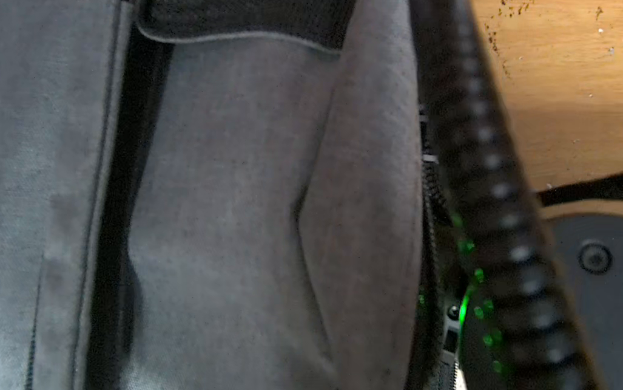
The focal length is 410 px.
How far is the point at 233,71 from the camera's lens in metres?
0.098

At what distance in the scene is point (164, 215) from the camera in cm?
10.0

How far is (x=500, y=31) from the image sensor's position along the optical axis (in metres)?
0.250

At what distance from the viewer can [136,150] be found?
0.343 ft

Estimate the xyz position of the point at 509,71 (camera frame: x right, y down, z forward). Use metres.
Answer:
(0.129, -0.075, 0.251)

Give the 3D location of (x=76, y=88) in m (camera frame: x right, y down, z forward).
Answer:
(-0.058, -0.025, 0.106)

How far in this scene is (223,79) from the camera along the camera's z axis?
0.322 ft

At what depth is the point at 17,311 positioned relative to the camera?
11.5 cm

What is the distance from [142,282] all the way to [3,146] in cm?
5.6

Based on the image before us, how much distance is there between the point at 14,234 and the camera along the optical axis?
116mm

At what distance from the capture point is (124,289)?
10.6 centimetres

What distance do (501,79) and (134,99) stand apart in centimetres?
22.9

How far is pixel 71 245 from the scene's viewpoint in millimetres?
107

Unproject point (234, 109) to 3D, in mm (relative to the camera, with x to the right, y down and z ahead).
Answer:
(-18, -19, 97)

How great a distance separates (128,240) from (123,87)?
1.39 inches
